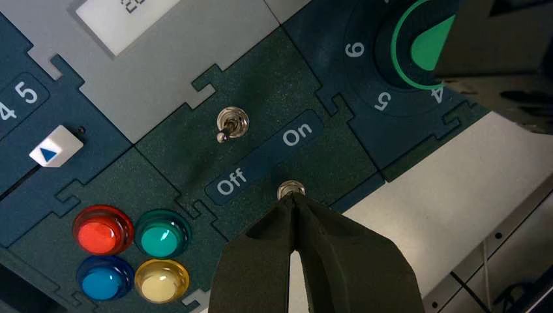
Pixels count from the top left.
### What's the 3D distance pixel (x=124, y=285) to pixel (x=63, y=77)?
[A] 4.0 cm
[B] 12.4 cm
[C] 22.0 cm
[D] 7.0 cm
B

### So how far away from us is pixel (x=26, y=27) in this picture?
[A] 6.3 cm
[B] 13.1 cm
B

### What's the distance to pixel (x=327, y=55) from the camera position?
[A] 29.8 cm
[B] 14.8 cm
B

### In three-dimensional space, how far apart are pixel (x=93, y=153) and pixel (x=327, y=55)?
[A] 22.7 cm
[B] 13.6 cm
B

### Which object, pixel (x=104, y=98) or pixel (x=297, y=268), has more distance to the camera?
[A] pixel (x=104, y=98)
[B] pixel (x=297, y=268)
B

### From this vantage point, how far off is pixel (x=63, y=77)?
[A] 13.9 cm
[B] 25.4 cm
A

### please estimate depth for pixel (x=93, y=153)
[A] 23.2 cm
[B] 35.5 cm
[C] 54.3 cm
[D] 15.2 cm
D

